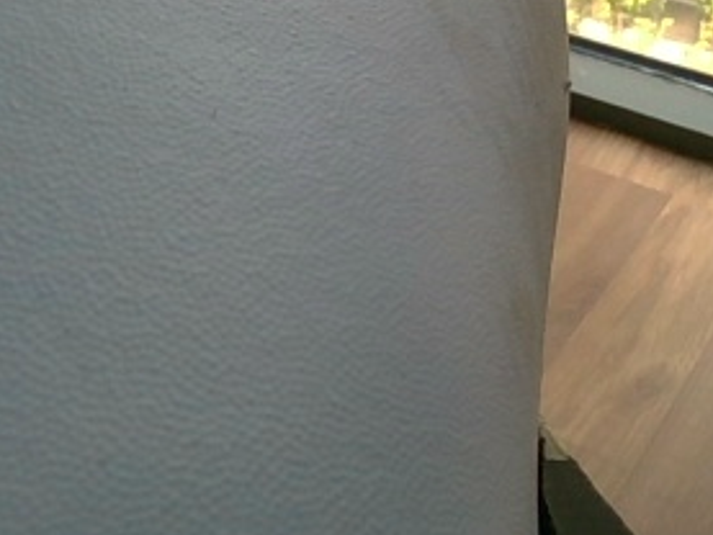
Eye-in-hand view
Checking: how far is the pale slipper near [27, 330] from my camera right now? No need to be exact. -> 6 cm
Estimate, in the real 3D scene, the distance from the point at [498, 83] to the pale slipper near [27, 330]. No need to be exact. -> 4 cm
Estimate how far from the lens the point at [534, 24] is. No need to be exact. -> 8 cm
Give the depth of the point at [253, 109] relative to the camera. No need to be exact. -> 7 cm
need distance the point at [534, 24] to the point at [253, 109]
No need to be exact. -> 3 cm
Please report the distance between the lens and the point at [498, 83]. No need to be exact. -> 8 cm
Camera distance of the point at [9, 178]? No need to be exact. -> 6 cm
